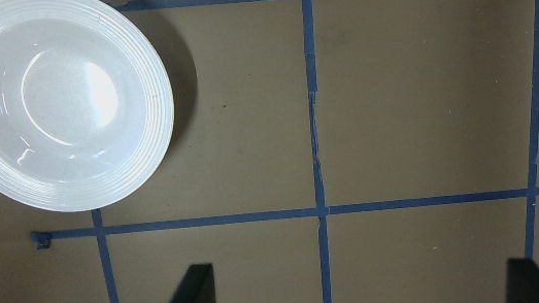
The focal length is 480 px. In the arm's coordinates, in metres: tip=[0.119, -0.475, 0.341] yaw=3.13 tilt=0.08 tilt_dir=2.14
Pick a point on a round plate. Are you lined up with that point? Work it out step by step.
Round plate: pixel (82, 96)
Where the gripper would land: (318, 95)
Gap right in the picture ~ -0.238 m
Gap up in the picture ~ 0.007 m
Picture right, in the arm's axes = (cos(yaw), sin(yaw)) = (cos(3.13), sin(3.13)) = (-1.000, 0.012)
Picture up, in the arm's axes = (-sin(yaw), cos(yaw)) = (-0.012, -1.000)
Move = gap right * picture right + gap up * picture up = -0.238 * (-1.000, 0.012) + 0.007 * (-0.012, -1.000) = (0.238, -0.010) m
Goal = tip + move = (0.119, -0.475) + (0.238, -0.010) = (0.357, -0.485) m
Length of the move = sqrt(0.238**2 + (-0.010)**2) = 0.238 m
Lined up (within 0.02 m)? 0.238 >= 0.02, so no
